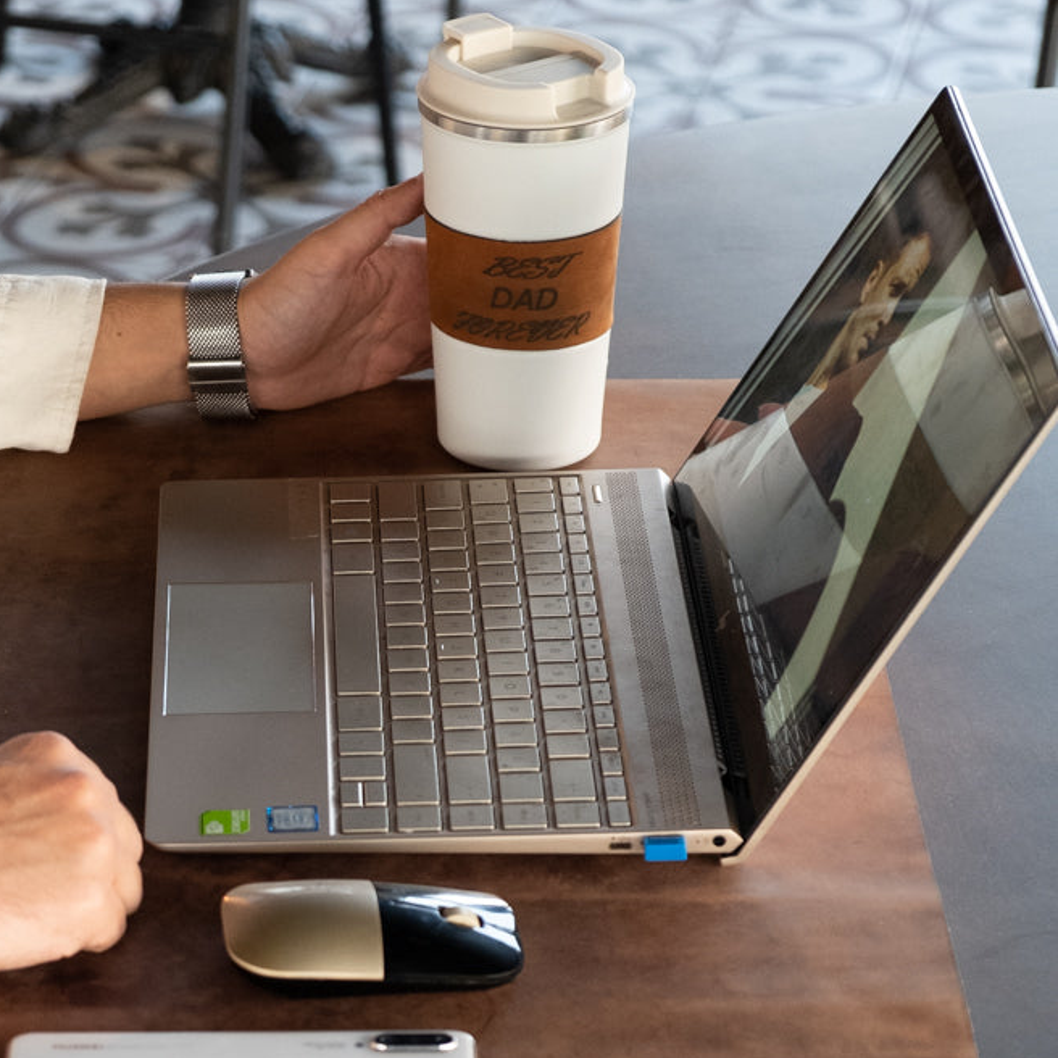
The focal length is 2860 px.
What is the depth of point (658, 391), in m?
1.257
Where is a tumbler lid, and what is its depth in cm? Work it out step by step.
Pixel: (521, 81)
Opposite edges: (424, 74), (631, 91)
Size in the image = √((631 − 424)² + (91 − 74)²) = 208 px
Physical size ≈ 8.2 cm
Distance from the camera = focal length × physical size / size in the image = 2860 × 8.2 / 208 = 112.7 cm
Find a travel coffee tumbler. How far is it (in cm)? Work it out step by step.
Pixel: (521, 236)
Opposite edges: (521, 29), (521, 466)
Size in the image = 466 − 29 = 437 px
Physical size ≈ 17.7 cm
Distance from the camera = focal length × physical size / size in the image = 2860 × 17.7 / 437 = 115.8 cm
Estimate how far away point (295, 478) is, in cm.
121.2
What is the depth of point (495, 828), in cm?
103.5
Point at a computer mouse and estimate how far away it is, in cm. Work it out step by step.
Pixel: (371, 936)
Opposite edges: (221, 926), (521, 947)
Size in the image = √((521 − 221)² + (947 − 926)²) = 301 px
Physical size ≈ 10.2 cm
Distance from the camera = focal length × physical size / size in the image = 2860 × 10.2 / 301 = 96.9 cm
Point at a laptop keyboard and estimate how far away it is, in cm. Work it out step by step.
Pixel: (471, 657)
Opposite edges: (434, 479), (505, 829)
Size in the image = √((505 − 434)² + (829 − 479)²) = 357 px
Physical size ≈ 13.8 cm
Distance from the camera = focal length × physical size / size in the image = 2860 × 13.8 / 357 = 110.6 cm
